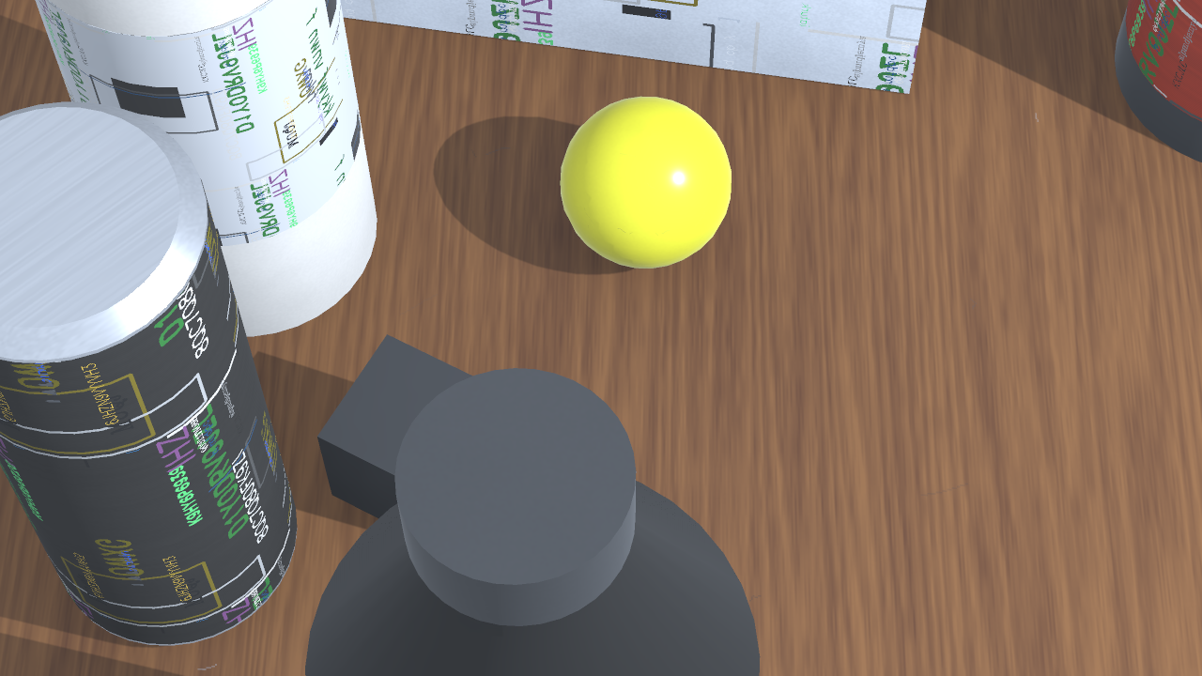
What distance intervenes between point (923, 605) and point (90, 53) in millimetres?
211

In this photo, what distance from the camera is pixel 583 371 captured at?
52.8cm

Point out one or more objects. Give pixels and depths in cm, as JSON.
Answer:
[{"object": "ball", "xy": [645, 182], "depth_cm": 51.0}]

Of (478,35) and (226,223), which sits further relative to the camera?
(478,35)

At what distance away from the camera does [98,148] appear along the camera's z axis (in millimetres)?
397

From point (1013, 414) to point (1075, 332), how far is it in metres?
0.027

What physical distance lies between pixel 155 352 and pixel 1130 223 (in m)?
0.257

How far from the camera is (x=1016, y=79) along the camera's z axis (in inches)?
22.36

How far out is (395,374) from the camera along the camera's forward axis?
1.624 ft

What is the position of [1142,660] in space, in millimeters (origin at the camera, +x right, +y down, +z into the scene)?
(117, 70, 491)

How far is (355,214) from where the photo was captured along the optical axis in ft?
1.713

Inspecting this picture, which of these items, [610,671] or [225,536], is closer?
[610,671]

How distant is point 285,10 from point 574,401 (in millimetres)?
181

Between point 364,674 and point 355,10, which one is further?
point 355,10

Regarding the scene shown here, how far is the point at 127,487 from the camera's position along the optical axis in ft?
1.393

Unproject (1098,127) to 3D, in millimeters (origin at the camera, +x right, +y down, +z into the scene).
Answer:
(122, -52, 561)

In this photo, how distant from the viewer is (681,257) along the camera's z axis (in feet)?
1.724

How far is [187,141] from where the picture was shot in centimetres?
46.3
